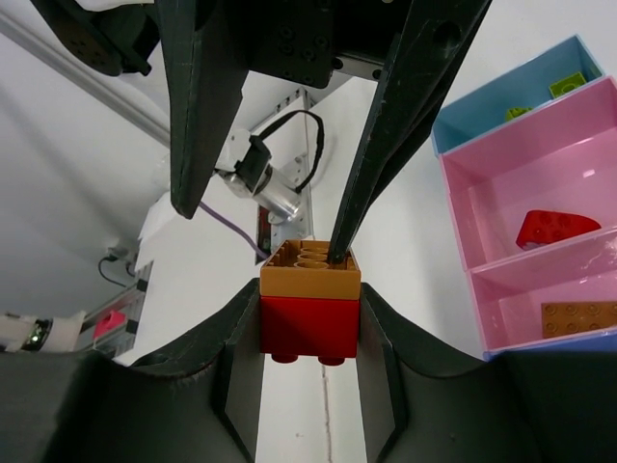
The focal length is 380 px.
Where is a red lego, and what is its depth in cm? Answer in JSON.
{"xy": [299, 325], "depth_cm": 12.0}
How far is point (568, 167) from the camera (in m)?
0.397
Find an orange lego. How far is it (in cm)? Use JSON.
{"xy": [296, 272], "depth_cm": 11.8}
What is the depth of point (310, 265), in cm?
13.8
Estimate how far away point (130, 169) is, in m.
1.080
